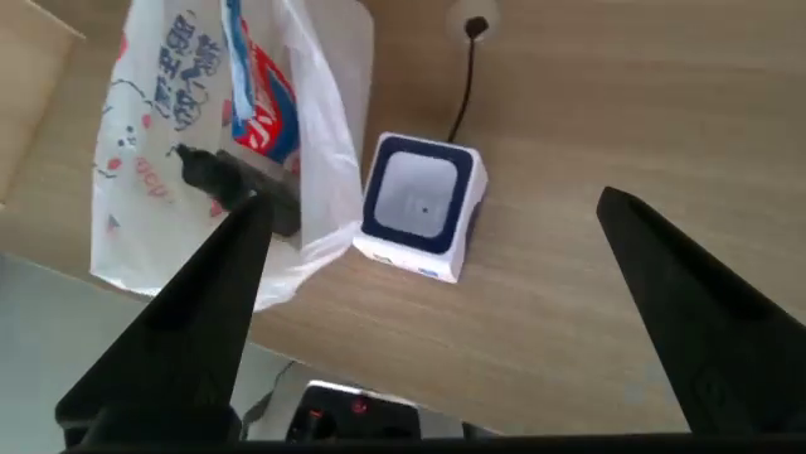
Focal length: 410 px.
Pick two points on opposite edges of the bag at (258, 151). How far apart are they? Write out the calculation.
Physical size ≈ 20.3 cm
Endpoints: (97, 140), (359, 158)
Size in pixels = √((359 − 97)² + (158 − 140)²) = 263 px
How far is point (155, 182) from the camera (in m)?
0.364
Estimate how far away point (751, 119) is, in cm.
35.7
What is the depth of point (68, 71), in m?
0.613
